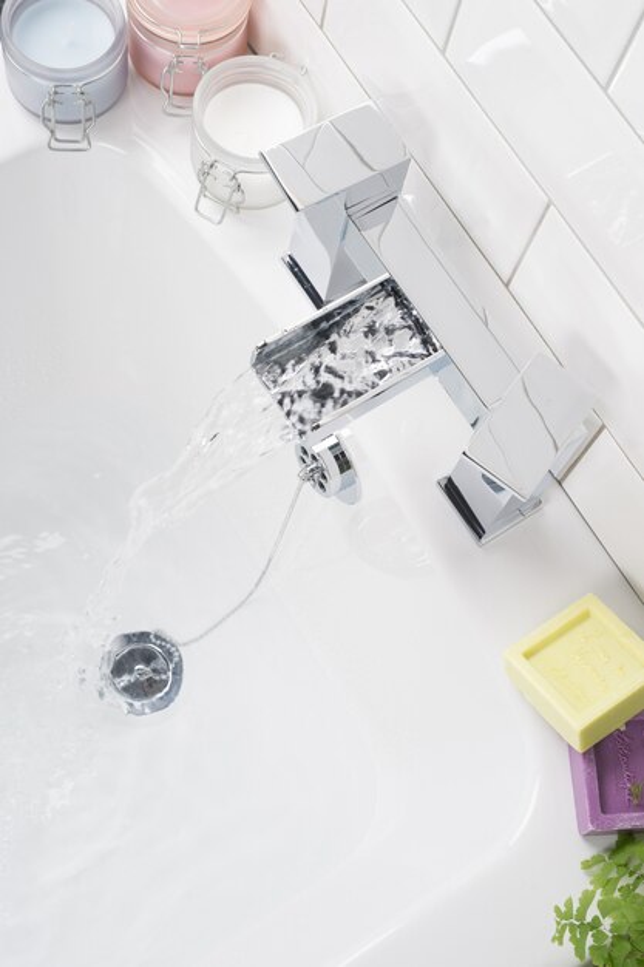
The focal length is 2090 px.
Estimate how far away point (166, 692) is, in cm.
138.5
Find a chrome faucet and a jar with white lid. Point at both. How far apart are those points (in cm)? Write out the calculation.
Chrome faucet: at (400, 335), depth ~ 118.7 cm
Jar with white lid: at (246, 130), depth ~ 133.7 cm
Difference across the image ~ 17.0 cm
Depth difference = 133.7 - 118.7 = 15.0 cm
Total distance = sqrt(difference across the image**2 + depth difference**2) = sqrt(17.0**2 + 15.0**2) = 22.7 cm
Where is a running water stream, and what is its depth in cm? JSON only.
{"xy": [192, 482], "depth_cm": 138.8}
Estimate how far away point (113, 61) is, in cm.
132.6
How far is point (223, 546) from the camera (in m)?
1.41
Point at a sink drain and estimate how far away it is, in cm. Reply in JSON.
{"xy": [144, 671], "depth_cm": 139.2}
